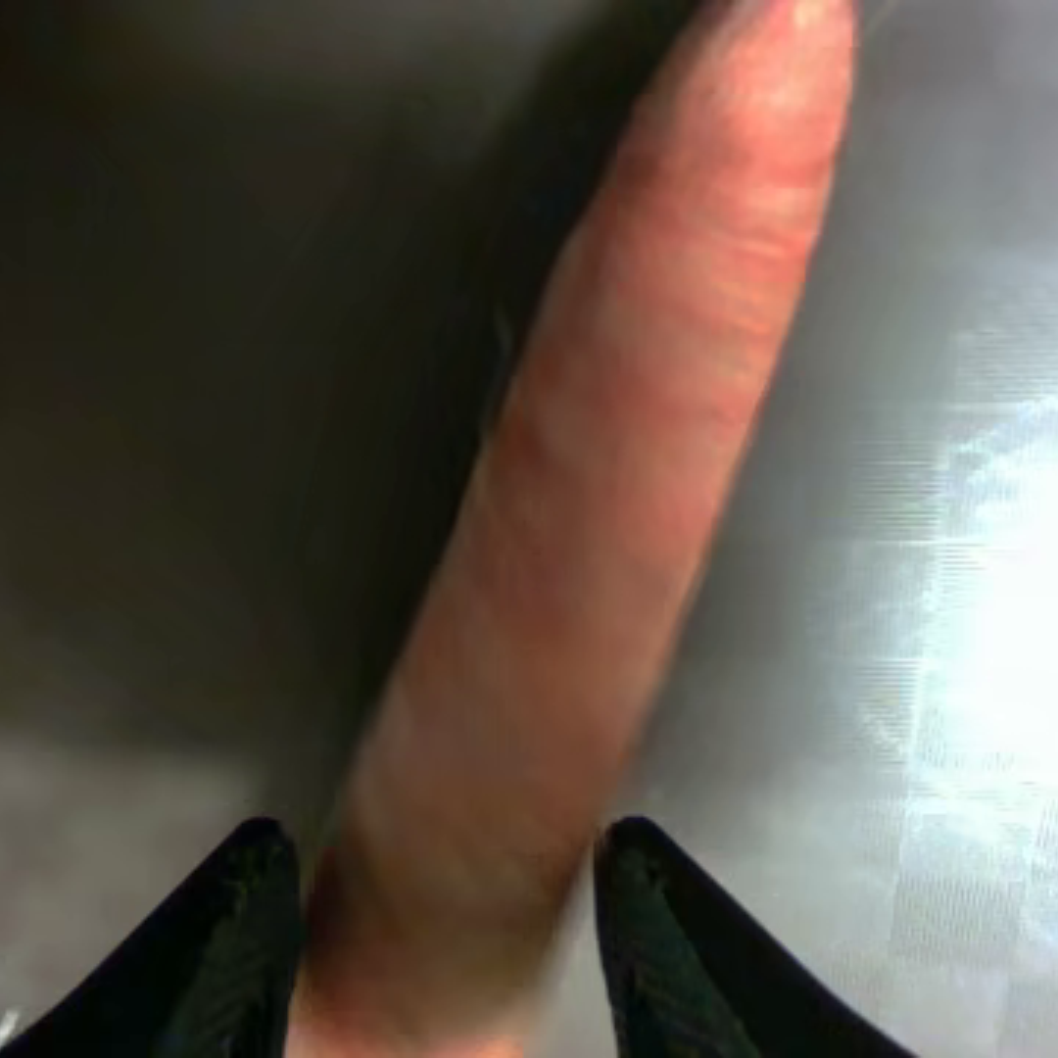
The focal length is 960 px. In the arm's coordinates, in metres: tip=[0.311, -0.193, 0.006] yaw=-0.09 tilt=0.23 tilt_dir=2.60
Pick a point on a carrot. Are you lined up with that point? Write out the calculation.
Carrot: pixel (536, 650)
Going straight down, the gripper lands at: (427, 868)
Offset right in the image ≈ 0.010 m
Offset up in the image ≈ 0.025 m
Image right, in the arm's axes = (cos(yaw), sin(yaw)) = (cos(-0.09), sin(-0.09)) = (0.996, -0.090)
Image up, in the arm's axes = (-sin(yaw), cos(yaw)) = (0.090, 0.996)
Move = offset right × image right + offset up × image up = 0.010 × (0.996, -0.090) + 0.025 × (0.090, 0.996) = (0.012, 0.024) m
Goal = tip + move = (0.311, -0.193) + (0.012, 0.024) = (0.323, -0.169) m
Length of the move = √(0.012² + 0.024²) = 0.027 m
Lined up (within 0.02 m)? 0.027 ≥ 0.02, so no
